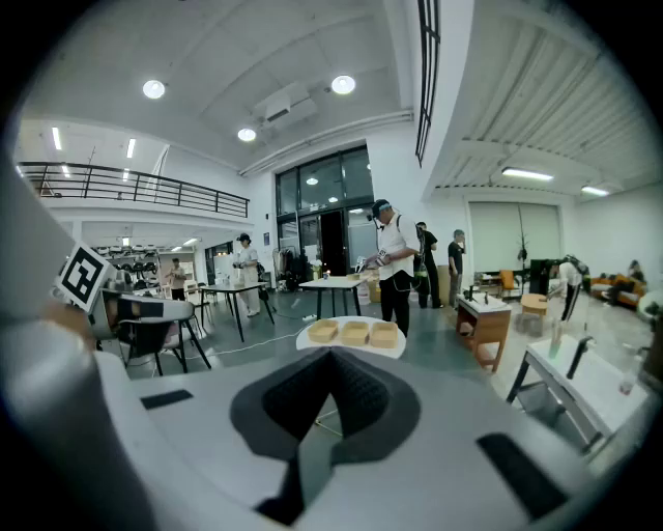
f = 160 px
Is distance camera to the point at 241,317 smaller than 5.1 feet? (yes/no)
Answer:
no
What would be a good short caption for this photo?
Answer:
People working in a spacious, high-ceilinged room
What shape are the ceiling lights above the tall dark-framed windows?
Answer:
Round
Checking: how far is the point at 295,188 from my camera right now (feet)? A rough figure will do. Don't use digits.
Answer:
seventeen feet
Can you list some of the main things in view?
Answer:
There are people, tables, chairs, tan containers, a balcony railing, ceiling lights and a black gripper.
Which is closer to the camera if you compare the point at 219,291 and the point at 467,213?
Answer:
the point at 219,291
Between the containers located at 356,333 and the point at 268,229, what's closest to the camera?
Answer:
the containers located at 356,333
